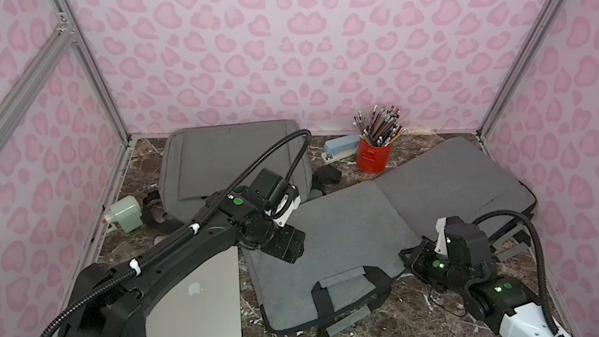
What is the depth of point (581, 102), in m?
0.884
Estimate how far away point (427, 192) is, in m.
1.042
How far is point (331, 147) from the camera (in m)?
1.119
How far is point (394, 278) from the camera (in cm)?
81.0
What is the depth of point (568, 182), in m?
0.924
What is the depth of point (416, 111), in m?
1.211
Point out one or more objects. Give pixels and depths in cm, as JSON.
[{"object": "bundle of coloured pencils", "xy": [383, 126], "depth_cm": 104.5}, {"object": "red pencil cup", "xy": [371, 159], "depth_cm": 108.4}, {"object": "pale green tape dispenser", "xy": [125, 212], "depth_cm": 96.1}]
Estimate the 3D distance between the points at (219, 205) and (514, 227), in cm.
79.6
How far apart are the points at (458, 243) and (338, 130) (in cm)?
69.0
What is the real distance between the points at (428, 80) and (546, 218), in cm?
49.2
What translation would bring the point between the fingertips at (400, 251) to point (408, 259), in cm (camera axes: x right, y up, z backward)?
-1.2, 0.7, 9.5
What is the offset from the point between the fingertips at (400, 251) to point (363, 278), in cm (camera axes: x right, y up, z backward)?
-8.0, -6.1, -0.6
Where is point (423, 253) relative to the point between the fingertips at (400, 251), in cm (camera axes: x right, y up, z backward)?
1.3, 1.9, 10.4
